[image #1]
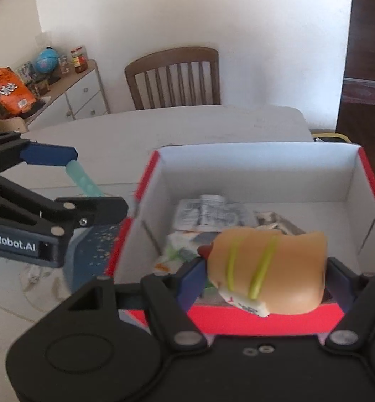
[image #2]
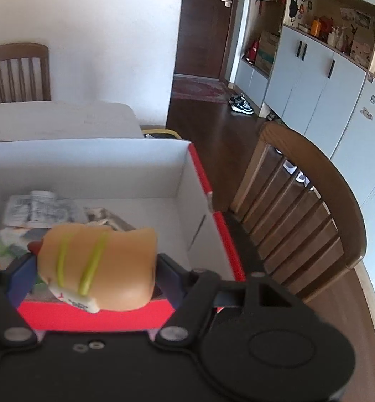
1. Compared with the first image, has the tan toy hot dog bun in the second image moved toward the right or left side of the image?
left
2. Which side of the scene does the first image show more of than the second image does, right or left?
left
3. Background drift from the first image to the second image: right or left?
left
